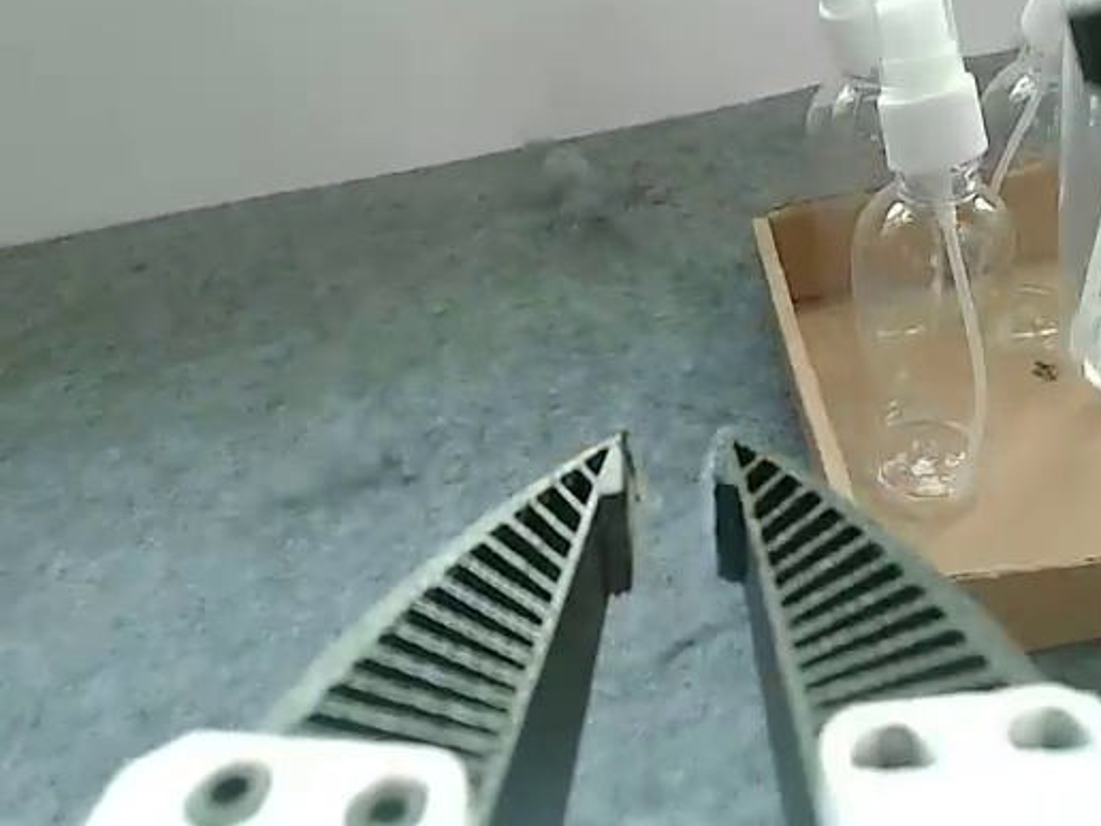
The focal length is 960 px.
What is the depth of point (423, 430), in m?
0.333
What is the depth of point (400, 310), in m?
0.386
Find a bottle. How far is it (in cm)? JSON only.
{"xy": [931, 259], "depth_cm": 23.2}
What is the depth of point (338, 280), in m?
0.407
